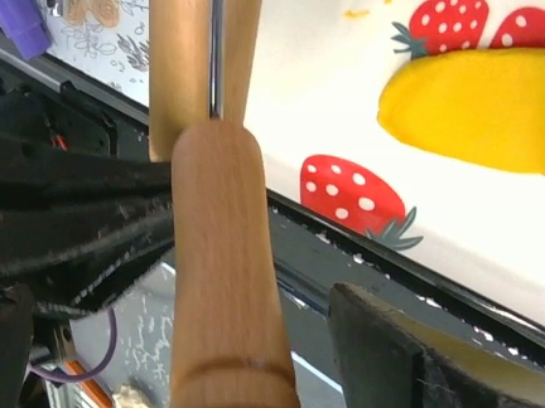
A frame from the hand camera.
Find the real distance, not the image one, between the spot at (333,107) and the handle at (230,333). In cm, please. Number only. Answer: 21.8
Tell me how far into the scene the spot at (70,247) sits, measured from the camera. In cm, please. Number only. Answer: 16.6
Depth to the spot at (333,107), please. In cm, please. Number only. Answer: 31.9
How distant is the spot at (70,247) from the spot at (1,174) in cm? Number only. Answer: 3.1
Depth reading at the handle at (230,333) in cm? Number only. Answer: 12.1
depth from camera for the spot at (38,227)
In cm, please. Number only. Answer: 16.1
